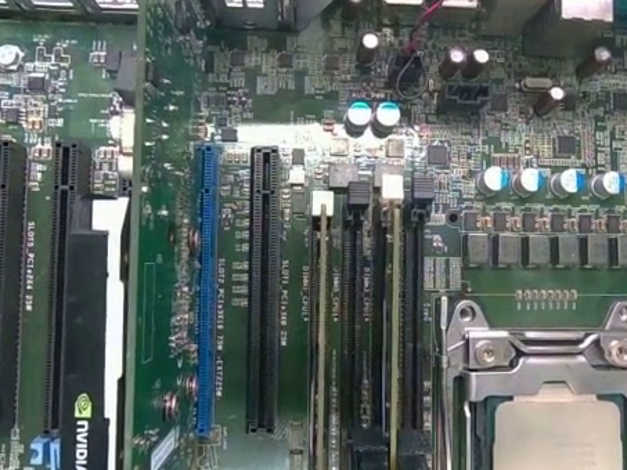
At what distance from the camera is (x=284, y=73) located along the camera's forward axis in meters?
0.187

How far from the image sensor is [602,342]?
17.6 centimetres

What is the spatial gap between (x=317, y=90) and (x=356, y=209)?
0.046 meters

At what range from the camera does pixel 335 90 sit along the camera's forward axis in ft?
0.613

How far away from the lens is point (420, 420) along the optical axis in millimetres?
175

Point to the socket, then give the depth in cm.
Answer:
(555, 434), 17.2 cm

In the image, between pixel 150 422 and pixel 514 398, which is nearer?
pixel 150 422

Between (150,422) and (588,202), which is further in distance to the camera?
(588,202)

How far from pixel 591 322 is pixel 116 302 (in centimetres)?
15.3

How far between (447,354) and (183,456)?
87 millimetres

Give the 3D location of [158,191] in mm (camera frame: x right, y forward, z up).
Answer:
(-34, 124, 10)

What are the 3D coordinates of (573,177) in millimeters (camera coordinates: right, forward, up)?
(87, 177, 19)

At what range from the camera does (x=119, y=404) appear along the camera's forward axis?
111mm

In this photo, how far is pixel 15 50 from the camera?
18.5 centimetres

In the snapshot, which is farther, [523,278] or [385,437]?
[523,278]

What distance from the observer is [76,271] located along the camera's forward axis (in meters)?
0.112

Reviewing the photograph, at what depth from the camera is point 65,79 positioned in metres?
0.186

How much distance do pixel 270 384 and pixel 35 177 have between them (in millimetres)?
101
